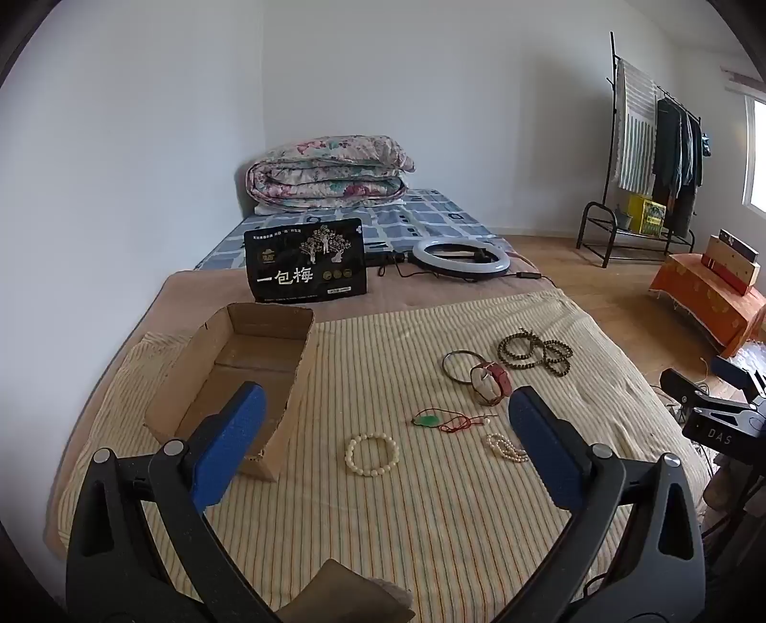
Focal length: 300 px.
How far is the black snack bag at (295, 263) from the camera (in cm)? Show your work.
Physical span ~ 23.6 cm
Opposite edges: (246, 268), (365, 257)
Apparent span = sqrt((365 - 246)**2 + (268 - 257)**2) = 120 px
Depth = focal length * physical span / apparent span = 300 * 23.6 / 120 = 59.0 cm
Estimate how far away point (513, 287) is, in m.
0.631
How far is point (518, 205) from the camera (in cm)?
184.7
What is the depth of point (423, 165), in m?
1.660
